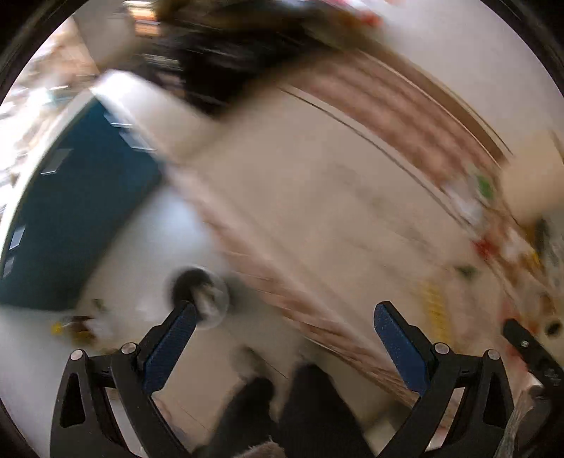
Relative to the camera, point (151, 252) sits at a depth of 101.8cm.
The picture puts point (257, 213) at a depth of 26.4cm.
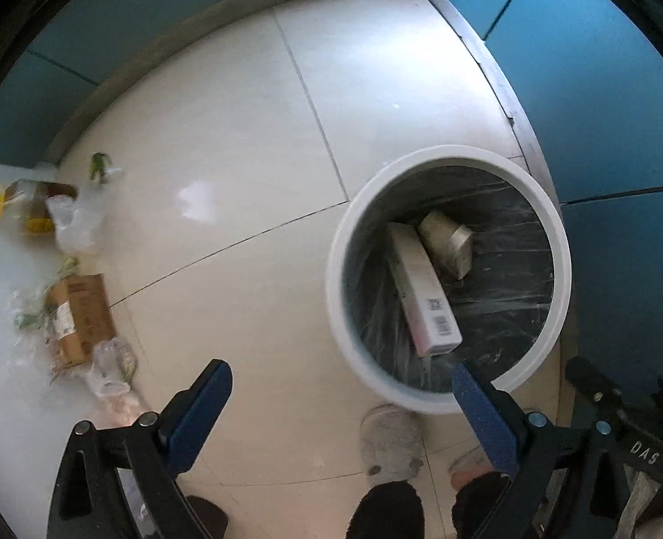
Relative to the camera, point (317, 186) sits at a depth of 46.8cm.
The picture puts point (297, 315) at a depth of 48.7cm.
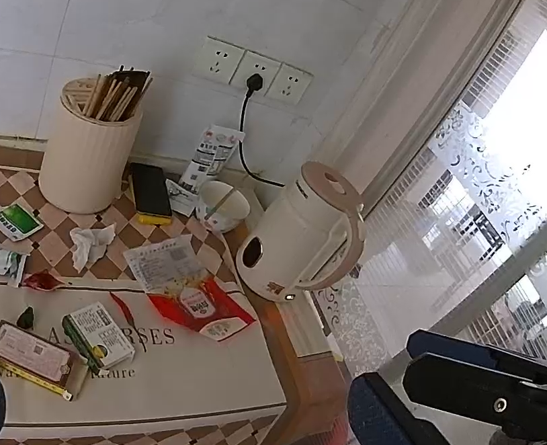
Relative to the camera, point (192, 141) sits at a depth of 88.0cm.
The picture puts point (146, 22) at a depth of 63.6cm.
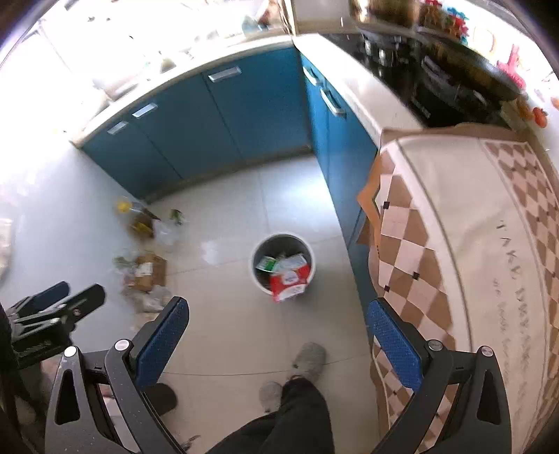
Relative to the camera, point (138, 87) sits at a depth of 72.1cm.
The picture puts point (202, 79) at a depth of 69.1cm.
